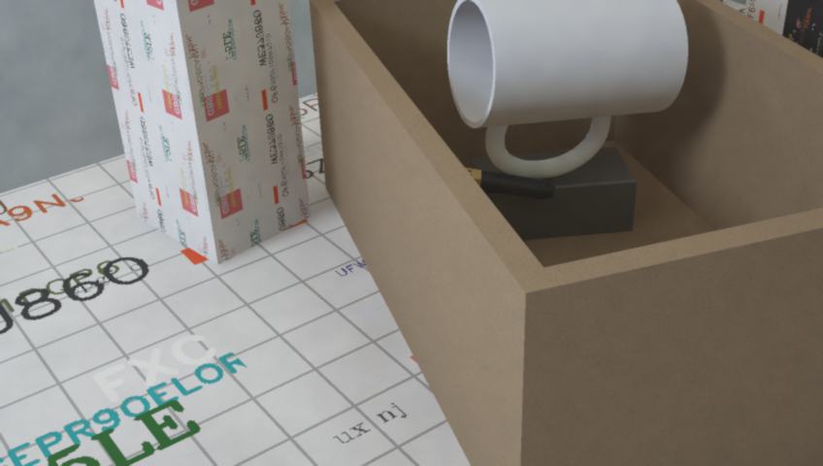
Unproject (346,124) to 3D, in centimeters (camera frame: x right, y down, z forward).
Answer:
(-3.3, -5.6, 53.3)

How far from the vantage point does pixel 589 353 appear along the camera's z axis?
13.52 inches

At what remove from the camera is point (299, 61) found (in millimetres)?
1055

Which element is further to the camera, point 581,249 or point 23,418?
point 581,249

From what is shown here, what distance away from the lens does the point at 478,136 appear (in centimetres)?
63.1

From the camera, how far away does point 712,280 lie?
1.129 feet

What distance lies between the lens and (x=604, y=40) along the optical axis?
492 mm

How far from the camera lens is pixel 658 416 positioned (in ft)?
1.21

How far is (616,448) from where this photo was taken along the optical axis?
37.2 cm

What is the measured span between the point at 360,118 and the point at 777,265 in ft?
0.73

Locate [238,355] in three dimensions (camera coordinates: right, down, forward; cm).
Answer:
(-8.3, 5.9, 49.2)

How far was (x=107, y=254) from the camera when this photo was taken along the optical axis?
573mm

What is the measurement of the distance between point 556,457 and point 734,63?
0.25 m

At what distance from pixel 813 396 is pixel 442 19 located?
0.980 ft

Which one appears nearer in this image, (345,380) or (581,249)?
(345,380)

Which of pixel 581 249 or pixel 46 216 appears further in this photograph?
pixel 46 216

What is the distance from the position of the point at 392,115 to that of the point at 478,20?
0.12m

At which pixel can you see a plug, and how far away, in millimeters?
(512, 184), 538 millimeters
